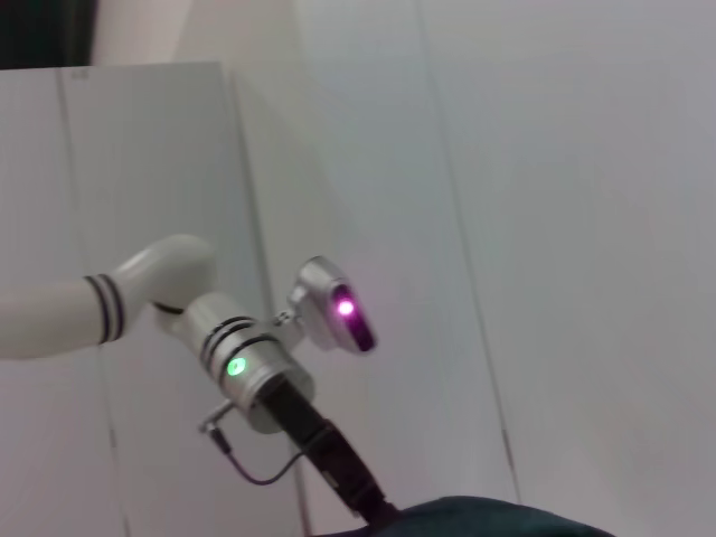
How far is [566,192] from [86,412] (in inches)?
42.49

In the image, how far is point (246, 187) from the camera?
150.3 cm

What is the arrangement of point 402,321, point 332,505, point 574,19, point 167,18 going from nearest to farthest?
point 574,19, point 402,321, point 332,505, point 167,18

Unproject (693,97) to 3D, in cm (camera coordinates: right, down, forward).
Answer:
(26.1, -13.8, 54.6)

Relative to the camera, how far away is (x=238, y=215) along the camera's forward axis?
1488 mm

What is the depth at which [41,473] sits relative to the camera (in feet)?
4.351

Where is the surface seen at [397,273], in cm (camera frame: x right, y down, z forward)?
(4.7, 0.4, 98.5)

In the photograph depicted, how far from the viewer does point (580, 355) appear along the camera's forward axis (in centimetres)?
68.1

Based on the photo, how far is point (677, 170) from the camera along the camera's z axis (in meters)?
0.565

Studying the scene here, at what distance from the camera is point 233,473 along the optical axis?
1421mm

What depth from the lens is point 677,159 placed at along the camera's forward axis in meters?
0.564

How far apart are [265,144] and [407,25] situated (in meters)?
0.568

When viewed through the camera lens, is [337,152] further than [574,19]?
Yes

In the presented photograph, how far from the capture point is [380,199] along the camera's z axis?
1.009 metres

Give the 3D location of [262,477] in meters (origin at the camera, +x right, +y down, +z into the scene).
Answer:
(-0.215, 0.430, 1.417)

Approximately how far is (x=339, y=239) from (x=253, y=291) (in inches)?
15.74

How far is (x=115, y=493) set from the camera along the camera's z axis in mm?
1358

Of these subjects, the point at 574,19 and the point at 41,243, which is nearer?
the point at 574,19

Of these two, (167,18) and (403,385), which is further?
(167,18)

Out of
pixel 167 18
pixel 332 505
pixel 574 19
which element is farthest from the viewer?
pixel 167 18

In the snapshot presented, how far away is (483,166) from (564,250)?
15.7 cm

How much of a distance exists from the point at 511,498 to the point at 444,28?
1.874 feet

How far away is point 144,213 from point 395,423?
2.440 feet
